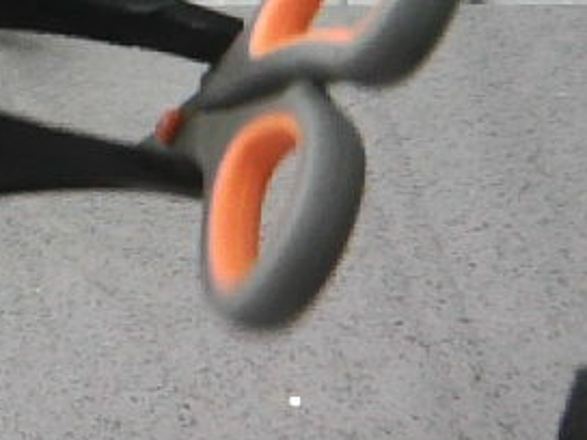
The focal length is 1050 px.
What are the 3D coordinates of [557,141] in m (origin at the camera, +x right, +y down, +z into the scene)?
(0.148, -0.044, 0.598)

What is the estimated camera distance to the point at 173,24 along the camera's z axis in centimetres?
23.0

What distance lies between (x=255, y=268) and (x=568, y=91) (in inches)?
19.38

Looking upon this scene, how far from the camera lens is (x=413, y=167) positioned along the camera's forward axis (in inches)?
24.85

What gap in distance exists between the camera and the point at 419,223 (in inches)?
23.08

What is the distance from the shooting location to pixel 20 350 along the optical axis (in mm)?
629

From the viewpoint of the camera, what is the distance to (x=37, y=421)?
571mm

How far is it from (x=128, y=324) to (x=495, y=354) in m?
0.224

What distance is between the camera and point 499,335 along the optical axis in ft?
1.628

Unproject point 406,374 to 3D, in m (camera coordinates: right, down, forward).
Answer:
(0.052, 0.071, 0.498)

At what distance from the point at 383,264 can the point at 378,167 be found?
94mm

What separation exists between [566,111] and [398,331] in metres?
0.185

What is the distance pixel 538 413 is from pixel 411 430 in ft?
0.180

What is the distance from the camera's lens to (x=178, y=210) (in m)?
0.692

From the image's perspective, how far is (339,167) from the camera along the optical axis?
17.5 centimetres

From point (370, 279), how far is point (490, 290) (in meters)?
0.069

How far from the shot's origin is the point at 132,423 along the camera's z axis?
54.1 cm

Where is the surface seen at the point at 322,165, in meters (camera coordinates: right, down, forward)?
(0.005, -0.009, 0.175)
